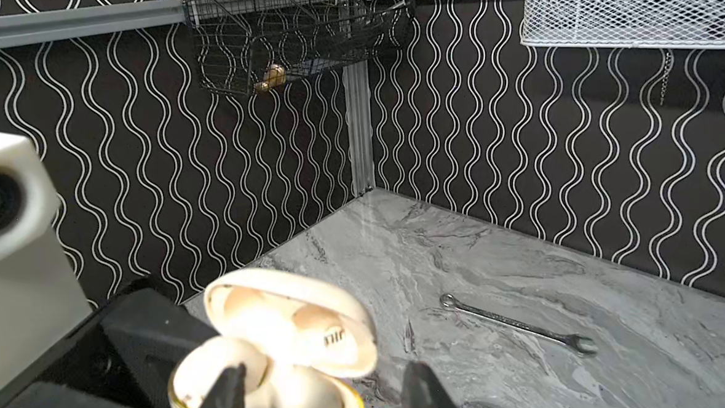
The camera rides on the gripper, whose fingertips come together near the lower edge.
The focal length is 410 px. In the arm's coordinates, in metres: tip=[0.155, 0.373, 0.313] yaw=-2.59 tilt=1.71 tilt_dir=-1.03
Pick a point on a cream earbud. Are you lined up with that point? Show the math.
Cream earbud: at (305, 398)
Spot straight below the gripper: (320, 401)
Offset right in the image ≈ -0.003 m
Offset up in the image ≈ 0.001 m
Image right, in the arm's axes = (cos(yaw), sin(yaw)) = (cos(-2.59), sin(-2.59)) = (-0.852, -0.524)
Image up, in the arm's axes = (-sin(yaw), cos(yaw)) = (0.524, -0.852)
Move = offset right × image right + offset up × image up = -0.003 × (-0.852, -0.524) + 0.001 × (0.524, -0.852) = (0.003, 0.001) m
Target = tip + move = (0.155, 0.373) + (0.003, 0.001) = (0.158, 0.374) m
Length of the move = √(0.003² + 0.001²) = 0.003 m
Lined up (within 0.02 m)? 0.003 < 0.02, so yes
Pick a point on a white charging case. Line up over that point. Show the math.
White charging case: at (293, 326)
Spot straight below the gripper: (320, 401)
Offset right in the image ≈ -0.007 m
Offset up in the image ≈ 0.019 m
Image right, in the arm's axes = (cos(yaw), sin(yaw)) = (cos(-2.59), sin(-2.59)) = (-0.852, -0.524)
Image up, in the arm's axes = (-sin(yaw), cos(yaw)) = (0.524, -0.852)
Move = offset right × image right + offset up × image up = -0.007 × (-0.852, -0.524) + 0.019 × (0.524, -0.852) = (0.016, -0.013) m
Target = tip + move = (0.155, 0.373) + (0.016, -0.013) = (0.171, 0.360) m
Length of the move = √(0.016² + (-0.013)²) = 0.021 m
Lined up before the move (within 0.02 m)? 0.021 ≥ 0.02, so no
